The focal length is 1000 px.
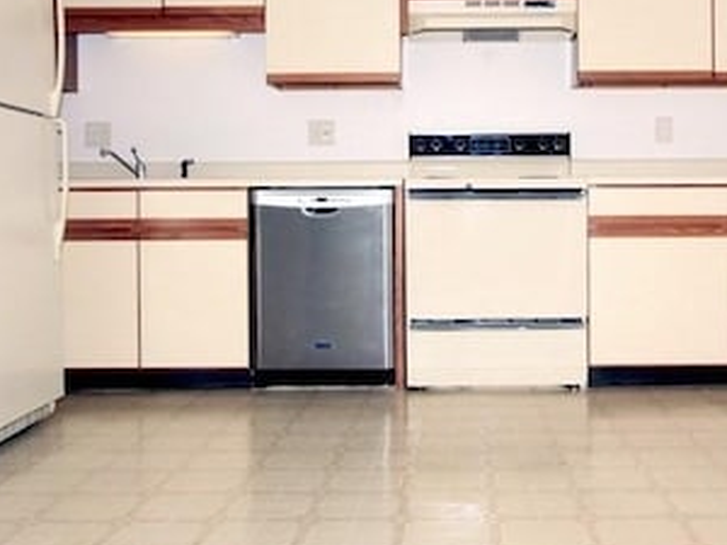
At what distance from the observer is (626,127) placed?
15.1 ft

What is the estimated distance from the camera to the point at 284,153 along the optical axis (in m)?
4.80

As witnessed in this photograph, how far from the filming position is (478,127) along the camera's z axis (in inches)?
185

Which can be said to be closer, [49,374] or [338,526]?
[338,526]

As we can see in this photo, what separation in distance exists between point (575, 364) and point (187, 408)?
157 cm

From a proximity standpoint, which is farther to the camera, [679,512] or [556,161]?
[556,161]

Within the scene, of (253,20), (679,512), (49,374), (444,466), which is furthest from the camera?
(253,20)

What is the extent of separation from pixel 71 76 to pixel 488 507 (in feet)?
10.3

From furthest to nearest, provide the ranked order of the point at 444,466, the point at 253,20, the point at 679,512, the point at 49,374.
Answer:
1. the point at 253,20
2. the point at 49,374
3. the point at 444,466
4. the point at 679,512

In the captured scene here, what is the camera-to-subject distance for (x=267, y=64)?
443 cm

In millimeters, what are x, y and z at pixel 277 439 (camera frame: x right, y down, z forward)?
(-280, 556, 3503)

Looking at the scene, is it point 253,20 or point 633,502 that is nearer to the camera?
point 633,502

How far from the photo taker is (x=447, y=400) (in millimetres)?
4036

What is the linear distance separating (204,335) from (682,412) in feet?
6.49

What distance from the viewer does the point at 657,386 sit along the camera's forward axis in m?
4.17

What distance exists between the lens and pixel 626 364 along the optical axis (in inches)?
163

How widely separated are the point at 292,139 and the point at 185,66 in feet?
2.03

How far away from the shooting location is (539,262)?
163 inches

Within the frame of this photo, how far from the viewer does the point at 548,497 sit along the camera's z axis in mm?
2733

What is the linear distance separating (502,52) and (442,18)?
1.33 feet

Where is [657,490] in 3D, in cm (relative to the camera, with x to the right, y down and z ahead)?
(81, 60, 275)

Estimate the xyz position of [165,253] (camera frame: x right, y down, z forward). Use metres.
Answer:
(-0.82, -0.09, 4.32)

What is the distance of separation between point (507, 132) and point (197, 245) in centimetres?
152
